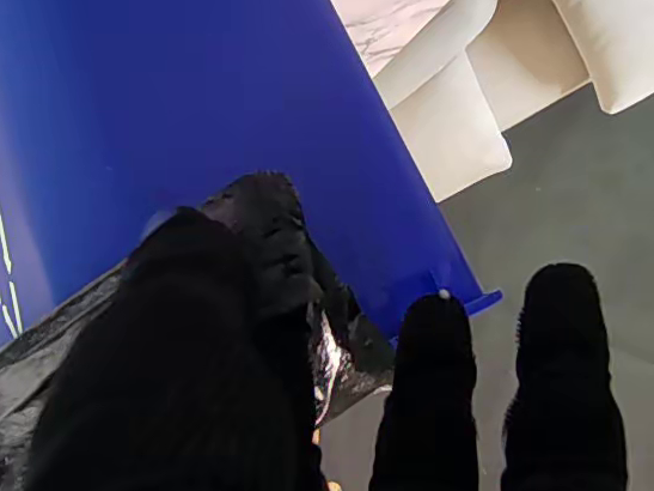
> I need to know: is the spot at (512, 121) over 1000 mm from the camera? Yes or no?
no
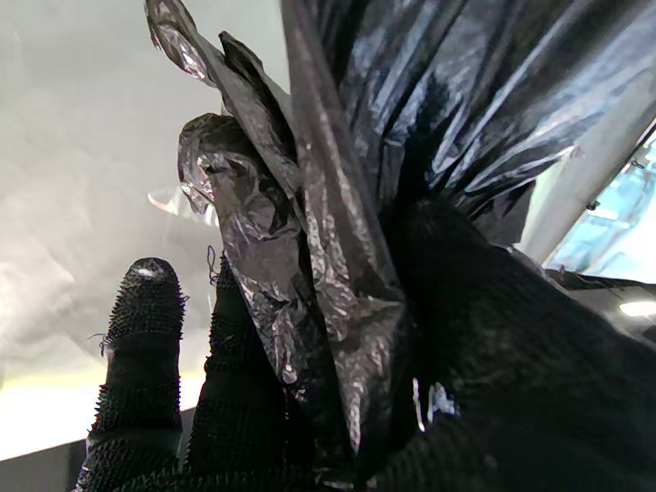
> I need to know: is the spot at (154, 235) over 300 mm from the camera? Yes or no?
yes
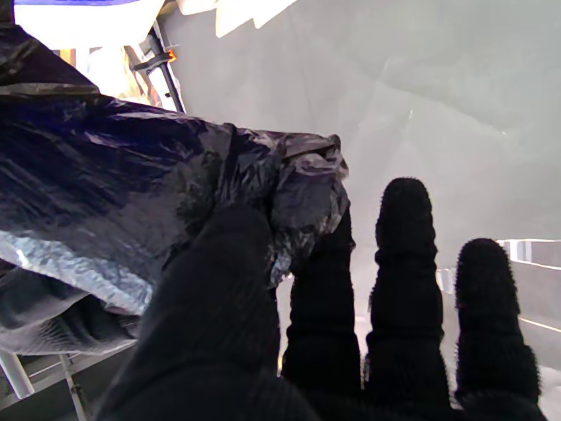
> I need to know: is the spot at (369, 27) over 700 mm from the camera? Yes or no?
no
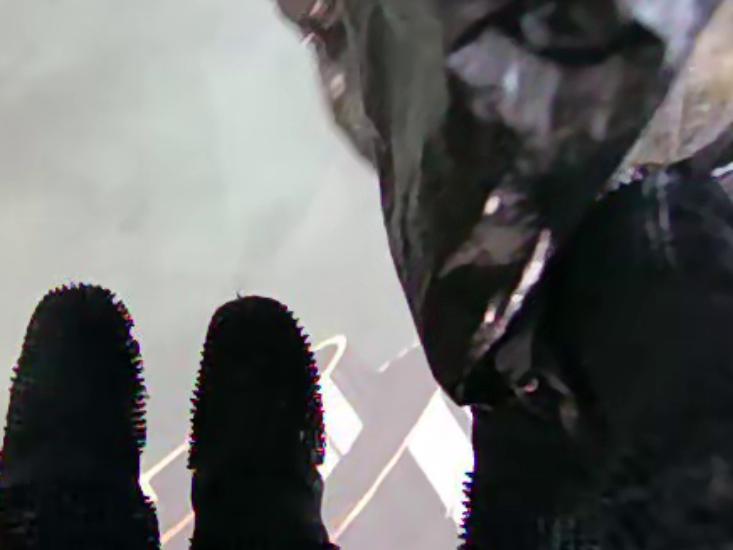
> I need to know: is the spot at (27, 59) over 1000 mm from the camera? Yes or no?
no
